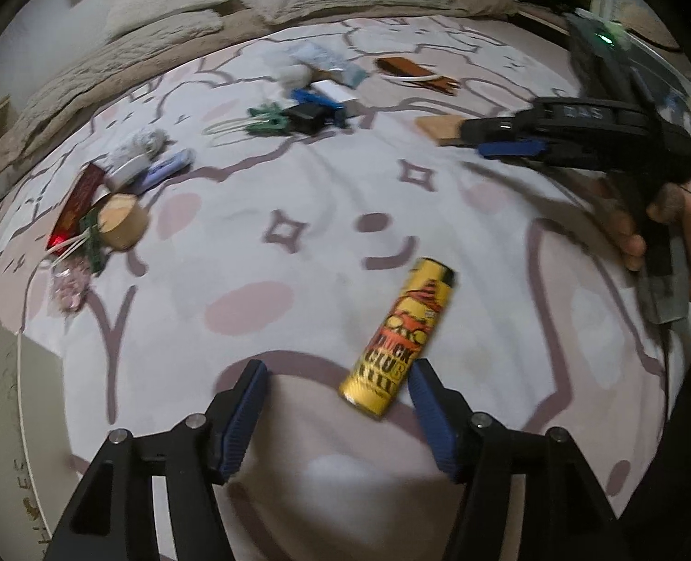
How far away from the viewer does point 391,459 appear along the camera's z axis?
0.332 ft

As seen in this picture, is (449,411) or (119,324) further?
(119,324)

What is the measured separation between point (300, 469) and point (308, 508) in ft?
0.064

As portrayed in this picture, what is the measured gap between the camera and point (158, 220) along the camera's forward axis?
0.601 feet

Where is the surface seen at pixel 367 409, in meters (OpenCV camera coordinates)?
(0.009, 0.053, 0.108)

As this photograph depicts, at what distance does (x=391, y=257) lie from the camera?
0.492 feet

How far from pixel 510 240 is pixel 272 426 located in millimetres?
168

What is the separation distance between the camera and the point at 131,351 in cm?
13.1

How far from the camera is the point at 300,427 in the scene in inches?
4.34

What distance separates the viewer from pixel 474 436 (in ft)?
0.214

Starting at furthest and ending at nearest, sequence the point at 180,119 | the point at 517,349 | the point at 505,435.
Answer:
the point at 180,119, the point at 517,349, the point at 505,435

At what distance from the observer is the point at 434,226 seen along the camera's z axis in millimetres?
160

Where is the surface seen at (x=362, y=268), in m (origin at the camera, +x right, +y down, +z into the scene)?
(0.009, -0.006, 0.148)

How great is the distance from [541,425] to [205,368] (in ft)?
0.561

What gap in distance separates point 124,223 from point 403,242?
200 mm

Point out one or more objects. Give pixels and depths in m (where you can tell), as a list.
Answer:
- yellow can (398, 340): 0.117 m
- patterned bedspread (293, 184): 0.182 m
- red booklet (74, 205)
- wooden cup (120, 222): 0.159 m

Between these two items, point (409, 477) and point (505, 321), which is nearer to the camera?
point (409, 477)

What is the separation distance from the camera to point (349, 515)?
0.089 metres
